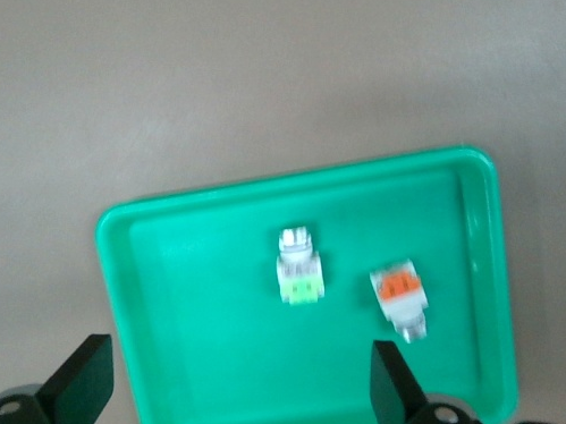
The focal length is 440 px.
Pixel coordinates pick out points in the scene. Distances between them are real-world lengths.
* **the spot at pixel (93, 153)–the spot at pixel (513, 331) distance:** 41.0 centimetres
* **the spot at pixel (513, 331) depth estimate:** 40.9 centimetres
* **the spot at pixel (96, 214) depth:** 38.8 centimetres
